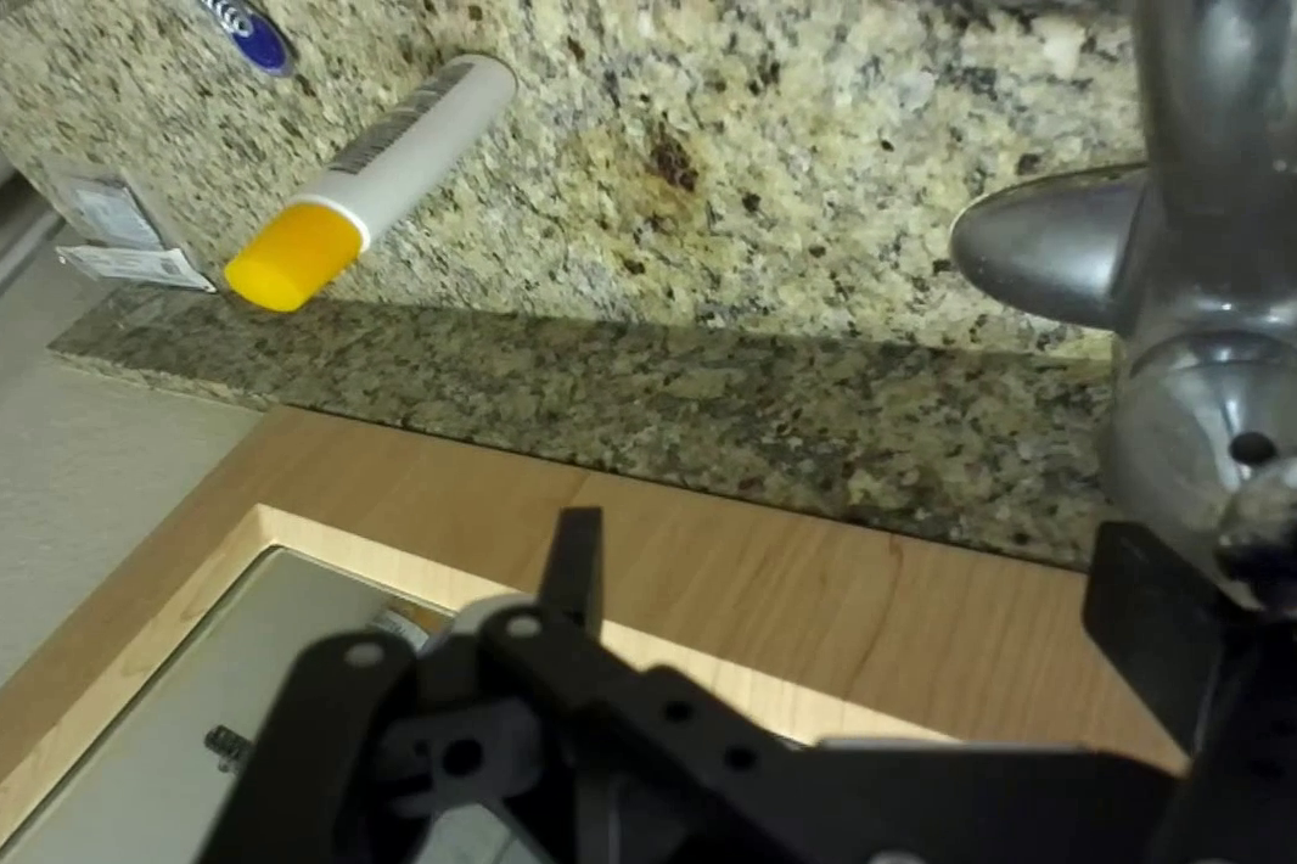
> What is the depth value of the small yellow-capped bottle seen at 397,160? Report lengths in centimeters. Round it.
In camera coordinates, the small yellow-capped bottle seen at 397,160 has a depth of 28cm.
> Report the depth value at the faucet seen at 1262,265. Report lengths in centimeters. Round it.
The estimated depth of the faucet seen at 1262,265 from the camera is 17cm.
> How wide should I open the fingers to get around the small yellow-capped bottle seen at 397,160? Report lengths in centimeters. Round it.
The width of the small yellow-capped bottle seen at 397,160 is 3cm.
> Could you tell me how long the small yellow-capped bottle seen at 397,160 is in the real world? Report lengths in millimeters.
From one end to the other, the small yellow-capped bottle seen at 397,160 is roughly 117mm.
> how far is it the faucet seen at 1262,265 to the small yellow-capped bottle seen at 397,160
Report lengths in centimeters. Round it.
The vector from the faucet seen at 1262,265 to the small yellow-capped bottle seen at 397,160 has a length of 23cm.
